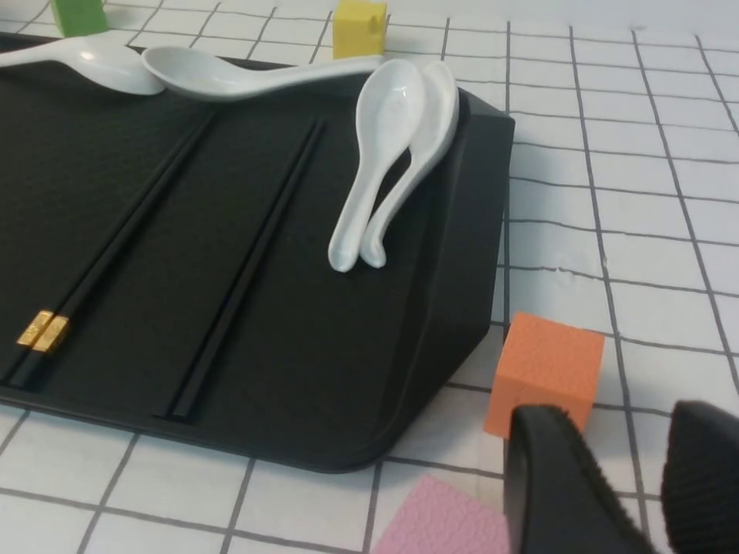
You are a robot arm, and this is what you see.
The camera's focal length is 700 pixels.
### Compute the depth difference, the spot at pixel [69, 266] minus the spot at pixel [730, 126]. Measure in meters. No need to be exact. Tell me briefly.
-0.07 meters.

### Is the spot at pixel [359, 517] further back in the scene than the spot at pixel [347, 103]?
No

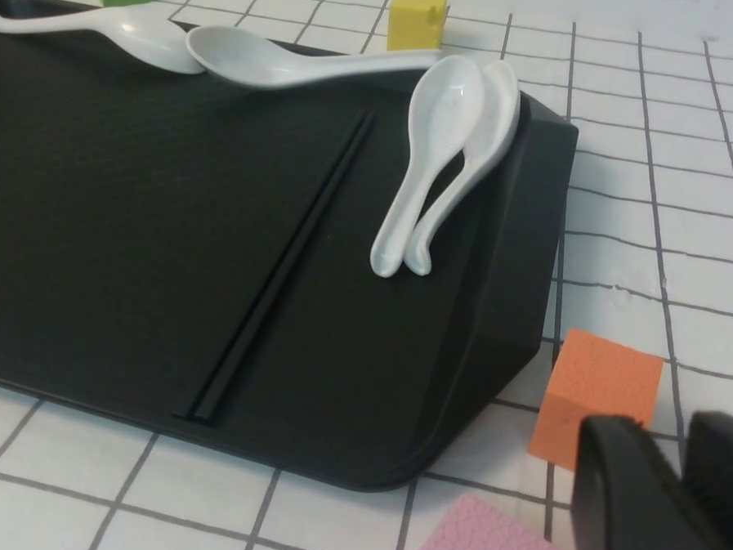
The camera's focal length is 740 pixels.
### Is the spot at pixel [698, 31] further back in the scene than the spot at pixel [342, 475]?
Yes

